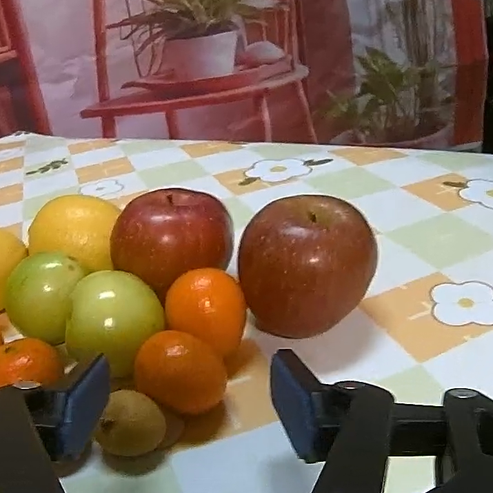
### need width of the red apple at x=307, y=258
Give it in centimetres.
6.1 centimeters.

